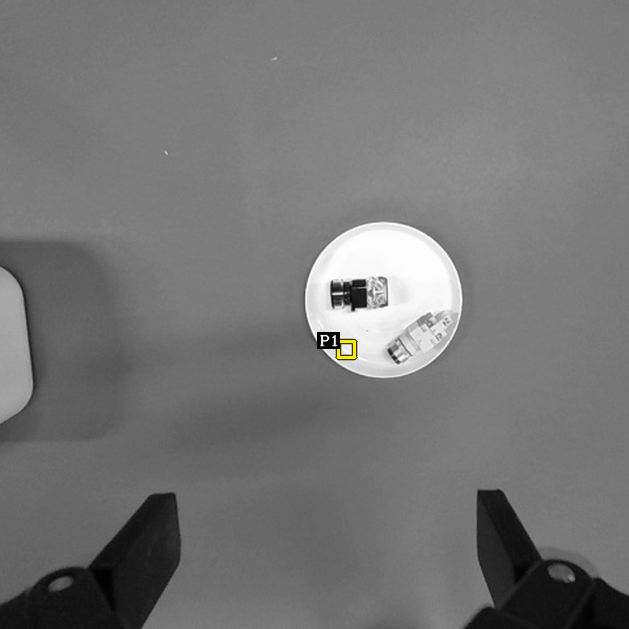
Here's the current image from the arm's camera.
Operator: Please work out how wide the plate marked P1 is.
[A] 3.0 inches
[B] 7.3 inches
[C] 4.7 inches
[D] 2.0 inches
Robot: [B]
